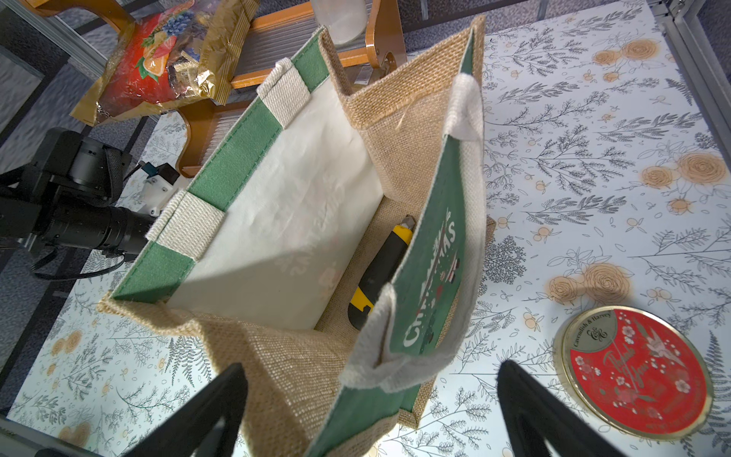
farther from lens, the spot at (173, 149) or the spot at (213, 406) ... the spot at (173, 149)
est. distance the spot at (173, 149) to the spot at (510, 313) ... 79.9 centimeters
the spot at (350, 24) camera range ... 31.6 centimeters
